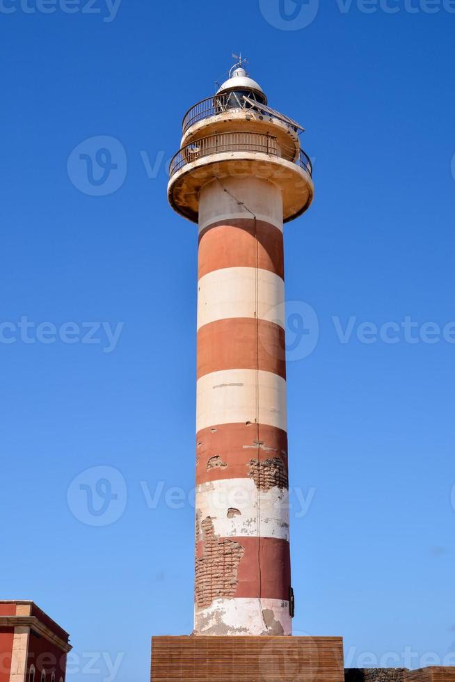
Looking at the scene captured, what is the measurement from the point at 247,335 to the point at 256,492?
420 cm

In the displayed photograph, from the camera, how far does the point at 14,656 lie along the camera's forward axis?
23.6 meters

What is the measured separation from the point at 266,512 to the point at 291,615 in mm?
2609

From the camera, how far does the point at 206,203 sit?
81.8 ft

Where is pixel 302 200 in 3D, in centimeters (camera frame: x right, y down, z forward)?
(232, -431, 2642)

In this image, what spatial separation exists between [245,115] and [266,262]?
4.60 m

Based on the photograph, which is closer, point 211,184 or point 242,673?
point 242,673

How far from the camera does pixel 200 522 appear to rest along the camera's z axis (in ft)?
71.7

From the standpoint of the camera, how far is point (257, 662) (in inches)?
752

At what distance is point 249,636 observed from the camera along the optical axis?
1933 centimetres

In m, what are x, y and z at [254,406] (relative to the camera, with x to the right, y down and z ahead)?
(0.72, 1.71, 22.34)

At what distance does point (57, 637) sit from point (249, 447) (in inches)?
464

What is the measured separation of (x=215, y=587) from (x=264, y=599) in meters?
1.22

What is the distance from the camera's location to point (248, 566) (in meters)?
20.9

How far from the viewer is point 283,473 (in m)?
22.3

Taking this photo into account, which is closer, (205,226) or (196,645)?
(196,645)

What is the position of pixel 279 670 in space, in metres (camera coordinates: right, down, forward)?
(1.15, 7.33, 19.09)

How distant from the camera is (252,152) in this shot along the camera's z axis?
79.6 ft

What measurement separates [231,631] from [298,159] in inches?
531

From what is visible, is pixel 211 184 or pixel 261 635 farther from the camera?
pixel 211 184

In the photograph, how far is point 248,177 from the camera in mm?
24641
